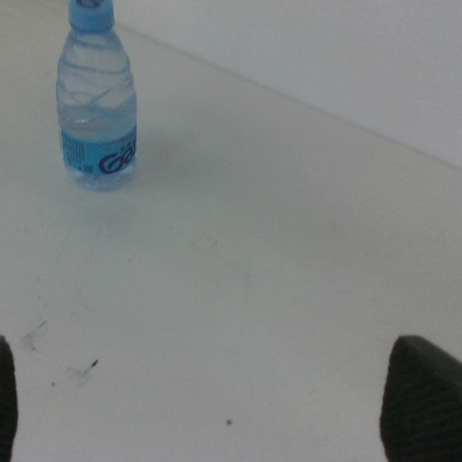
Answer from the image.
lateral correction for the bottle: left
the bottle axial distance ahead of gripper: 36.5 centimeters
